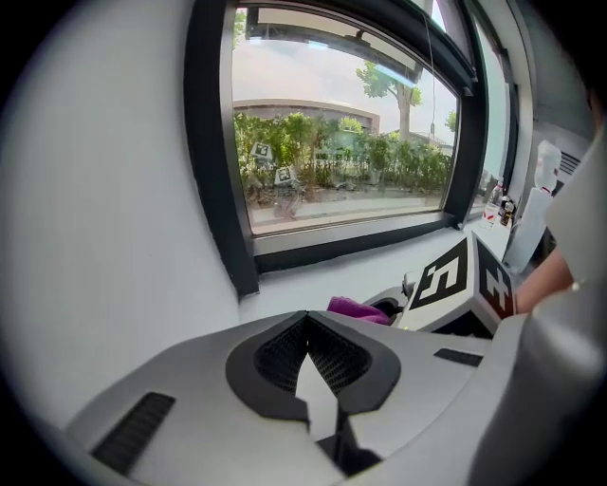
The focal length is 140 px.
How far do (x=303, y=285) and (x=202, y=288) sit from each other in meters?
0.189

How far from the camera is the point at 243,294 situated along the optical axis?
0.828ft

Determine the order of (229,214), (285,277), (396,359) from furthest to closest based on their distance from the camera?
(285,277) → (229,214) → (396,359)

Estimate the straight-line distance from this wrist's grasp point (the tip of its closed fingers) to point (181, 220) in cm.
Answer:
14.4

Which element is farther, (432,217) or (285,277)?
(432,217)

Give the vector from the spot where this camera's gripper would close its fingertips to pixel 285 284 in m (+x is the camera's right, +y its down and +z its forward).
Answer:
(-0.046, 0.034, 0.172)

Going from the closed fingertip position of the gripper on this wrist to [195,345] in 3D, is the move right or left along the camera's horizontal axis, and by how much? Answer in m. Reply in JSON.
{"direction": "left", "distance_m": 0.060}

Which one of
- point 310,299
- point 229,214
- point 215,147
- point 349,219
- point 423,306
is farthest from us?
point 349,219

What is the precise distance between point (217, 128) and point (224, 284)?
0.205 meters

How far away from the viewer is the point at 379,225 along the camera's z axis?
38.5 centimetres

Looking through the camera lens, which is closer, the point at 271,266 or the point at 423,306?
the point at 423,306

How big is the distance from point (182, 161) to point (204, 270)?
0.120m

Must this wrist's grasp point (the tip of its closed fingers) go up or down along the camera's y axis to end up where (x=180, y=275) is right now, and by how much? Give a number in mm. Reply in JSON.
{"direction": "up", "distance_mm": 25}

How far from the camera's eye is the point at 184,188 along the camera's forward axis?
117mm

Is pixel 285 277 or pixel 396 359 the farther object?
pixel 285 277

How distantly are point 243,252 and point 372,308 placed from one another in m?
0.202

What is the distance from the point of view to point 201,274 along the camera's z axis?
133mm

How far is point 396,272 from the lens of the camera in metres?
0.303

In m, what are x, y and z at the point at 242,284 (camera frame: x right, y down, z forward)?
(-0.111, 0.077, 0.239)

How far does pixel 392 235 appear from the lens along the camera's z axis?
14.87 inches

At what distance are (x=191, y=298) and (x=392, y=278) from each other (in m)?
0.354

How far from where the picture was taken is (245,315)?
0.726 feet

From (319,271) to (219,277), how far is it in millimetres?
199

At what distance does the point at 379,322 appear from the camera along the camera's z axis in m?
0.152

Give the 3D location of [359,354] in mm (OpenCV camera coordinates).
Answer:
(26, 53, 54)

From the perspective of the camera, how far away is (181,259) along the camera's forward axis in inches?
4.01

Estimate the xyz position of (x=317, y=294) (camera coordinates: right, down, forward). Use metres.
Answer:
(0.024, 0.102, 0.262)
